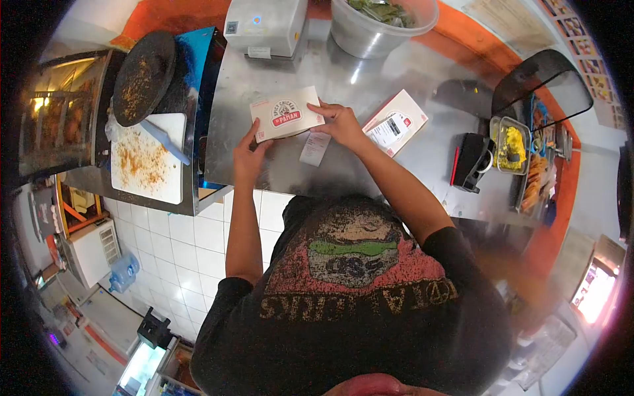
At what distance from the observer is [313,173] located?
0.568 metres

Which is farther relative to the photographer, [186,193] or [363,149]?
[186,193]

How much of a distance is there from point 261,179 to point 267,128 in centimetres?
16.0

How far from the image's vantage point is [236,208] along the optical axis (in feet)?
1.470

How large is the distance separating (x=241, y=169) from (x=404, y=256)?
38.4 centimetres

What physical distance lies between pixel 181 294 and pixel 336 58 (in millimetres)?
2607

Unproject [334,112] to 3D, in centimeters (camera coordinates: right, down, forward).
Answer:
(2.7, -18.2, 43.6)

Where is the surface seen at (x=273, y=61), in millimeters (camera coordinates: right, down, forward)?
(-147, -401, 513)

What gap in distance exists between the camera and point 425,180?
1962 millimetres

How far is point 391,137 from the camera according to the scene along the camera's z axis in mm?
484

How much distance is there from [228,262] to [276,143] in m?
0.333

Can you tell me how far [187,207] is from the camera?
568 mm

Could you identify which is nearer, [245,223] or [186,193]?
[245,223]

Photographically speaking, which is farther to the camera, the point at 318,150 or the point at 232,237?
the point at 318,150

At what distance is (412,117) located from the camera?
1.574 ft

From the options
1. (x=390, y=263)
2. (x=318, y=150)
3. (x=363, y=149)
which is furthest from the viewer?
(x=318, y=150)

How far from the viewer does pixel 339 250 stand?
0.269m

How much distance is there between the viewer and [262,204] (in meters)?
1.443

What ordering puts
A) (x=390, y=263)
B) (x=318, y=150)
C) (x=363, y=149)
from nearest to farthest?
(x=390, y=263)
(x=363, y=149)
(x=318, y=150)

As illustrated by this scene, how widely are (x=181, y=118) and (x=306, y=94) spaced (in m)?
0.417

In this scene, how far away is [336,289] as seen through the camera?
0.211 m

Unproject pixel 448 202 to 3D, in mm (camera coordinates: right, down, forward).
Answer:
(441, 32, 616)

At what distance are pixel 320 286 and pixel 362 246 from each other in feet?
0.276
